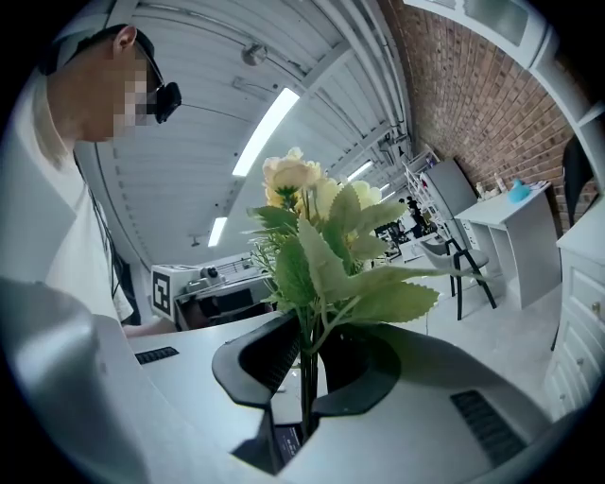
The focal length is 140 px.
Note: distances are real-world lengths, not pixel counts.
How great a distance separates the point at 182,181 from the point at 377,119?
3.543 m

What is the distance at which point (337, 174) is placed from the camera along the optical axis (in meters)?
3.106

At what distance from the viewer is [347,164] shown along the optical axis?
295.5 cm

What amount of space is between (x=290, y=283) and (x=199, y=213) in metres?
3.086

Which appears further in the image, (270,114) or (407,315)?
(270,114)

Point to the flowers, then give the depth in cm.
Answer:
[316,221], 10.5 cm

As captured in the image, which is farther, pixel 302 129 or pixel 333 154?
pixel 333 154

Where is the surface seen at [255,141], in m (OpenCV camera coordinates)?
(-0.589, -1.117, 1.350)

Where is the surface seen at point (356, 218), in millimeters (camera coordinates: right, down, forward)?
(35, -16, 100)

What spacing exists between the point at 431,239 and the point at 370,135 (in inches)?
109.30

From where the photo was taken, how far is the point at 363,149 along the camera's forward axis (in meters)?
2.642

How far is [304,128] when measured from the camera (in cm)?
182.1

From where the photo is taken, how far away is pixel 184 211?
2036mm

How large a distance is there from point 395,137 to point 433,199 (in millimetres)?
1522

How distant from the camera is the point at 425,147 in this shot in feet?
6.888

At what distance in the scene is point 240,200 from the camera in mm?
2589

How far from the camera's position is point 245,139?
1563 millimetres

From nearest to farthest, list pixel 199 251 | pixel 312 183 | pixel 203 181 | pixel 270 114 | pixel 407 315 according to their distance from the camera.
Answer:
pixel 407 315 → pixel 312 183 → pixel 270 114 → pixel 203 181 → pixel 199 251
